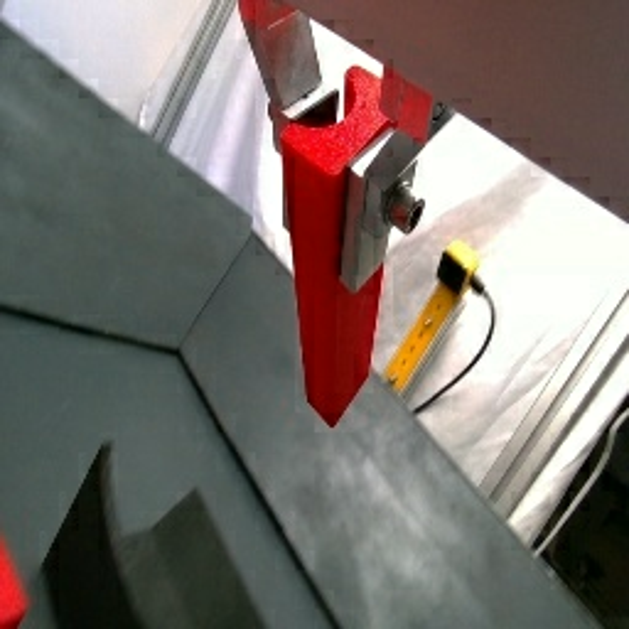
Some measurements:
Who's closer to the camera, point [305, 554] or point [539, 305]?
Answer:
Point [305, 554].
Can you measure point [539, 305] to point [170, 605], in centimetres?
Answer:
51.9 cm.
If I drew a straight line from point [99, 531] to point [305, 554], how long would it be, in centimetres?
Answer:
23.4 cm.
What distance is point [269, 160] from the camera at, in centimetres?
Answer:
78.3 cm.
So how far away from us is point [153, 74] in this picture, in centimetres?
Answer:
97.3 cm.
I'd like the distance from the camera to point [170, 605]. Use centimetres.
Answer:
26.1 cm.
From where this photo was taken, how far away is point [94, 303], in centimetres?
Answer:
42.6 cm.
